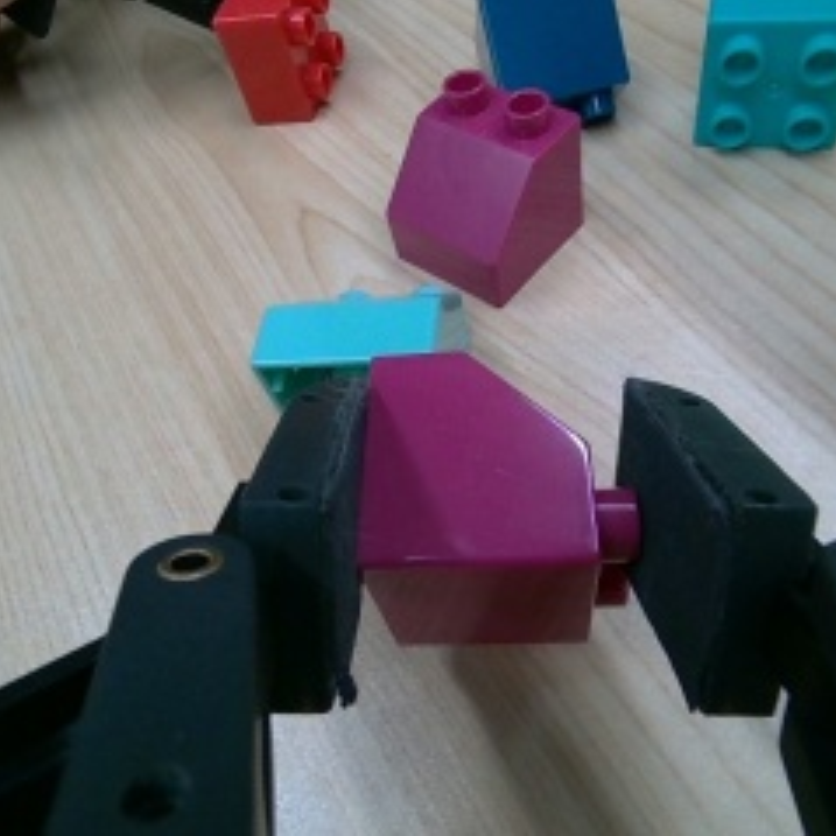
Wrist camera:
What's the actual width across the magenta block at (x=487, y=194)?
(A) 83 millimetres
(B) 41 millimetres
B
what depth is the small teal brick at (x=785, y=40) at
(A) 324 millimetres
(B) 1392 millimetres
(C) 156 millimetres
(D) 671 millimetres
C
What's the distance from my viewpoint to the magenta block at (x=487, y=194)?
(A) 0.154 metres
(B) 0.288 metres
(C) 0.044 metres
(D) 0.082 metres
A
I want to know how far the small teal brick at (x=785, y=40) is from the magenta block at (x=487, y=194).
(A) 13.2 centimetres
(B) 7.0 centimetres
B
